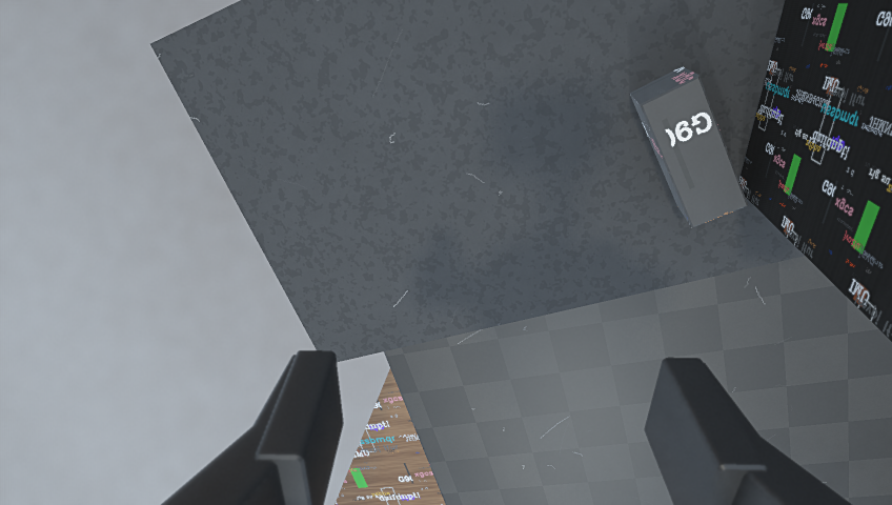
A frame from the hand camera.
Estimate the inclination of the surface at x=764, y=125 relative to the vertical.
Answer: 0 deg
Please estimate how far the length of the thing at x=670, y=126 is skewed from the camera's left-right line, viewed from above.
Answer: 60 deg
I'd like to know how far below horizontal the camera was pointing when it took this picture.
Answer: 63 deg
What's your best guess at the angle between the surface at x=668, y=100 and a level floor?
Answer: 1 deg
